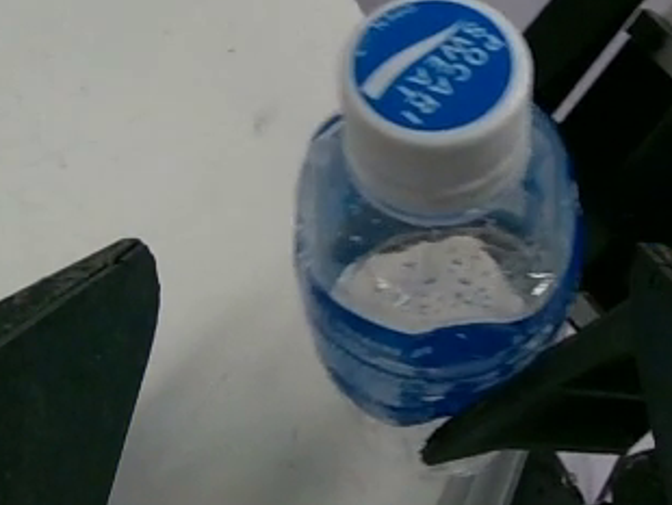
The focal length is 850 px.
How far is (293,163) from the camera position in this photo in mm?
542

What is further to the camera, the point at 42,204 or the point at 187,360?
the point at 187,360

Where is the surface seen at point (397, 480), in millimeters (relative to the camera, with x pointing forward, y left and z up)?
(510, -37, -132)

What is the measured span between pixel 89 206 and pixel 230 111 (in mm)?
131

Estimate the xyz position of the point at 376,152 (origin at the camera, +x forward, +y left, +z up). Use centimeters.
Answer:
(13.0, -0.6, 1.5)

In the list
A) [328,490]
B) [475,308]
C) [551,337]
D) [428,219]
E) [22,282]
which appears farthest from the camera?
[328,490]

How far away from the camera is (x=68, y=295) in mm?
119

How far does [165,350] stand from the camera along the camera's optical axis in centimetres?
41.2

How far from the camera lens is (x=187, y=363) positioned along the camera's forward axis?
42.0cm

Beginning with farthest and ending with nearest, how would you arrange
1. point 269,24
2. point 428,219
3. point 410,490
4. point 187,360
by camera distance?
point 269,24 > point 410,490 > point 187,360 > point 428,219

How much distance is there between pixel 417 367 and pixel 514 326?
0.023 metres

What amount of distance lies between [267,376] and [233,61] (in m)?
0.198

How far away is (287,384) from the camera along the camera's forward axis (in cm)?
46.7

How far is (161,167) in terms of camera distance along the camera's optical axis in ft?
1.479

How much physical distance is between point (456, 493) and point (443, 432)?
1.185 feet

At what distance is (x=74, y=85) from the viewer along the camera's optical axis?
0.425 m

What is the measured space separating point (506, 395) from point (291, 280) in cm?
30.0

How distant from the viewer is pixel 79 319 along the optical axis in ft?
0.402

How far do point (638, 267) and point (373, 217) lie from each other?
0.154 feet

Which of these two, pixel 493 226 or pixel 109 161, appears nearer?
pixel 493 226

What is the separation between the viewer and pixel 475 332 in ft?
0.581

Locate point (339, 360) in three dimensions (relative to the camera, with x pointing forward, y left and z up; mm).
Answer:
(199, -1, -24)

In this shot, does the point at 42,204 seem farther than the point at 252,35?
No
